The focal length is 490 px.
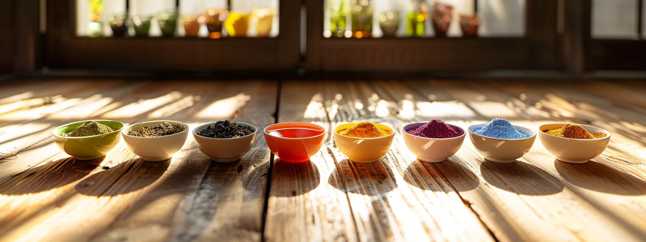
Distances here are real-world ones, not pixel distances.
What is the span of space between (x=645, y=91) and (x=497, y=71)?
681mm

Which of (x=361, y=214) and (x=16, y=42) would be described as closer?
(x=361, y=214)

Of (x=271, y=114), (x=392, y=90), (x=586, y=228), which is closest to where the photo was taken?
(x=586, y=228)

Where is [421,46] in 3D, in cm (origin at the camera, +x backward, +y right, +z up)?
(-255, 51, 38)

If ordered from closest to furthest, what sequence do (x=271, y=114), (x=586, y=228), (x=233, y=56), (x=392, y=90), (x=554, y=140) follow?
(x=586, y=228) < (x=554, y=140) < (x=271, y=114) < (x=392, y=90) < (x=233, y=56)

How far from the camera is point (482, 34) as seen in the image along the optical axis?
2600 mm

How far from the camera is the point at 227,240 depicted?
0.67m

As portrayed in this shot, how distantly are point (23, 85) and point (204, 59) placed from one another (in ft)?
2.65

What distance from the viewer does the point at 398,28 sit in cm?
256

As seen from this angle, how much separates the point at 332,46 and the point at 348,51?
0.29 ft

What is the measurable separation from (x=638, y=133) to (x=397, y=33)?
1.44 m

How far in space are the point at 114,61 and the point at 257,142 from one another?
1617 mm

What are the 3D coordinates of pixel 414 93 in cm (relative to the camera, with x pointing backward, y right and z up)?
(-203, 38, 11)

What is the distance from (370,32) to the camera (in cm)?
254

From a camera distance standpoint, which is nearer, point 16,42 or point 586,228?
point 586,228

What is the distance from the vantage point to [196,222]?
2.36 feet

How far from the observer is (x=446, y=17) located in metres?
2.53

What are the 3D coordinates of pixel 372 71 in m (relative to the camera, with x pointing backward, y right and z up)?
(-2.56, 0.26, 0.26)

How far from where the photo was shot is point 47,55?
8.14 feet

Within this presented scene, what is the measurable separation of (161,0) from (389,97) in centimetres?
133

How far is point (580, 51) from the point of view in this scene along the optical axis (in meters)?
2.51

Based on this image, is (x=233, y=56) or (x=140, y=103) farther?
(x=233, y=56)

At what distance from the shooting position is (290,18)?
2465 mm
